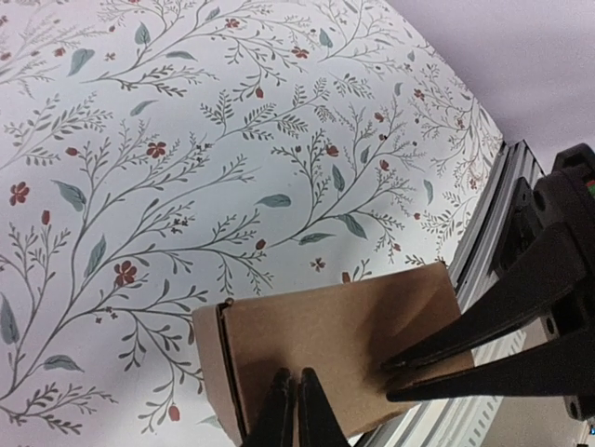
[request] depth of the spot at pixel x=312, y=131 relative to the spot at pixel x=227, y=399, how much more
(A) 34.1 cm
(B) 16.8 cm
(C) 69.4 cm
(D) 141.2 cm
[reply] B
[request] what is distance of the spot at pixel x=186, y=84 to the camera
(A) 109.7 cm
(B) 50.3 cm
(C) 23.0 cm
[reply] C
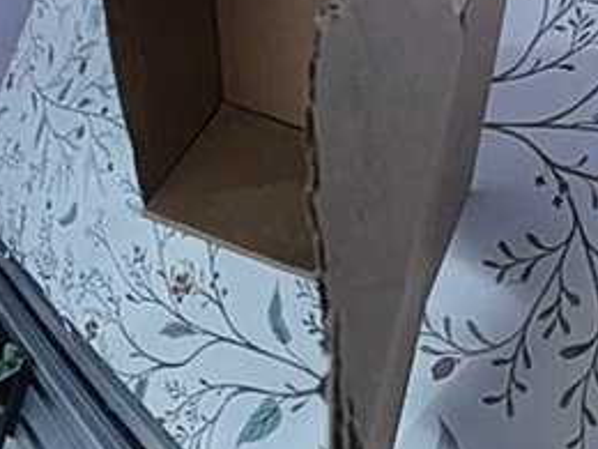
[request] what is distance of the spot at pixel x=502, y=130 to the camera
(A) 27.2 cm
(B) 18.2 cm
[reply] A
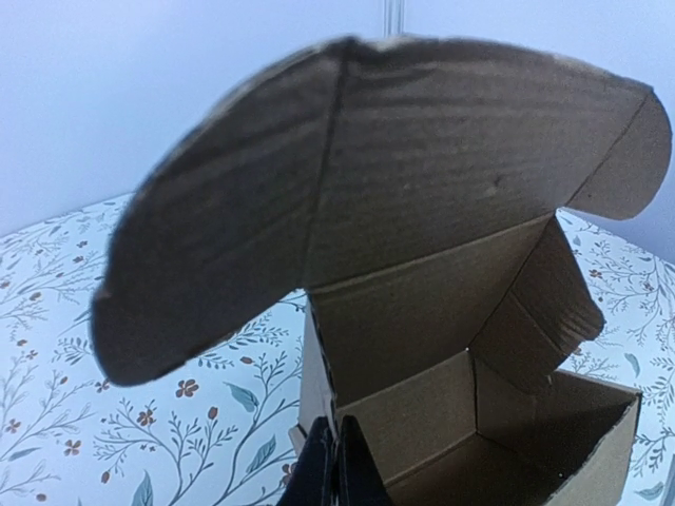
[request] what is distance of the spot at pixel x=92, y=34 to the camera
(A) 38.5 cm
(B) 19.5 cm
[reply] A
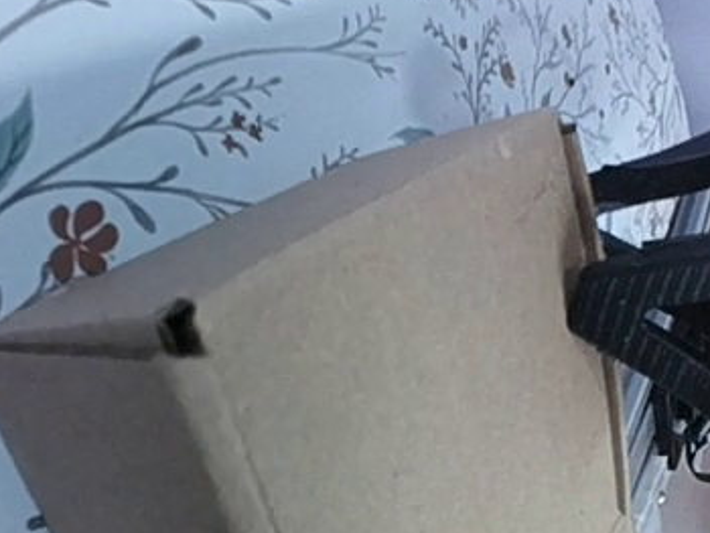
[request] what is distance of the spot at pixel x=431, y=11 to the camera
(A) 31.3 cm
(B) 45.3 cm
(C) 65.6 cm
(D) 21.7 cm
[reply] D
